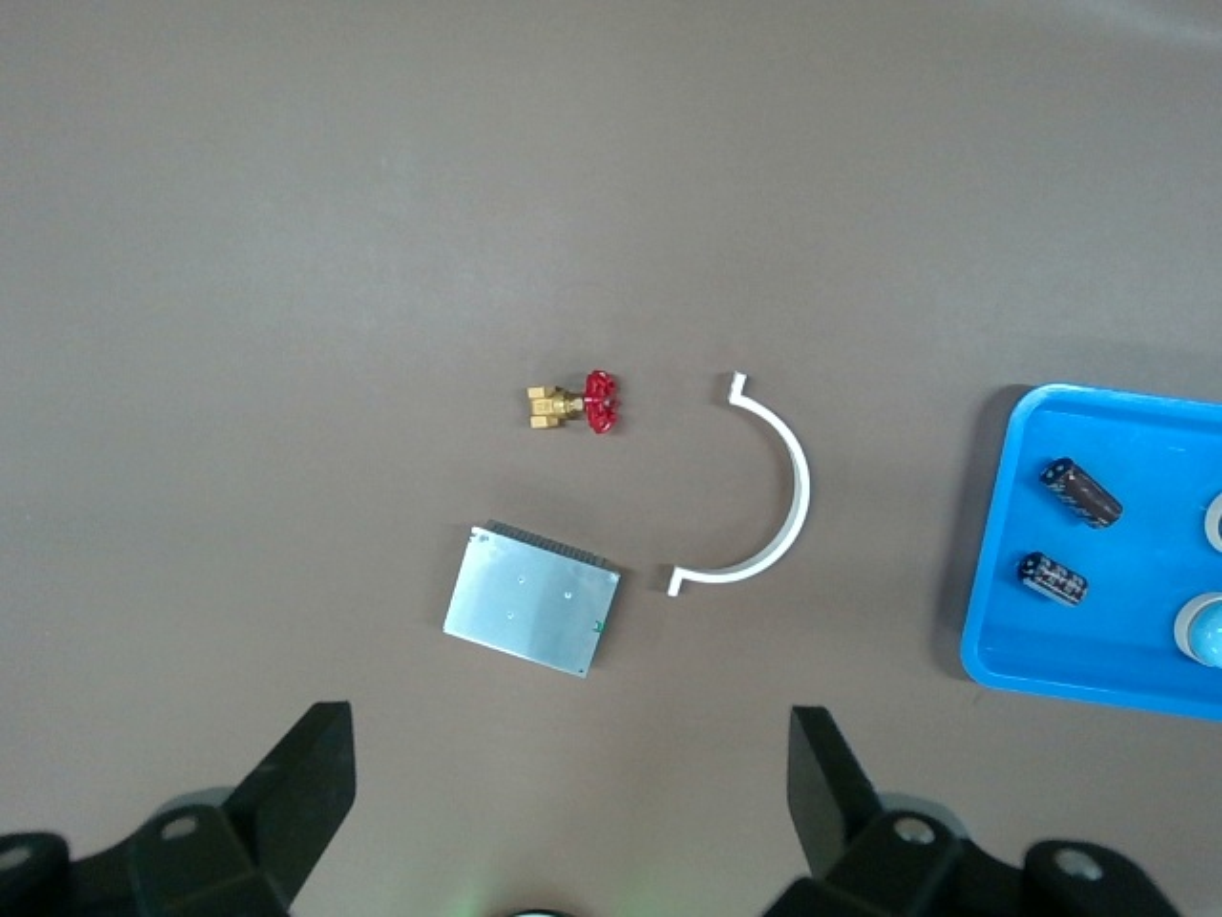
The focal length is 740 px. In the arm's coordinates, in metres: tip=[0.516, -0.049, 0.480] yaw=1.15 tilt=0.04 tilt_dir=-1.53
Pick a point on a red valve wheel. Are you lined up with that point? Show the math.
Red valve wheel: at (600, 400)
Where the gripper would land: (626, 478)
Offset right in the picture ≈ -0.019 m
Offset up in the picture ≈ 0.068 m
Picture right, in the arm's axes = (cos(yaw), sin(yaw)) = (cos(1.15), sin(1.15)) = (0.408, 0.913)
Picture up, in the arm's axes = (-sin(yaw), cos(yaw)) = (-0.913, 0.408)
Move = offset right × picture right + offset up × picture up = -0.019 × (0.408, 0.913) + 0.068 × (-0.913, 0.408) = (-0.070, 0.010) m
Goal = tip + move = (0.516, -0.049) + (-0.070, 0.010) = (0.446, -0.039) m
Distance to move = √((-0.070)² + 0.010²) = 0.071 m
Lined up (within 0.02 m)? 0.071 ≥ 0.02, so no
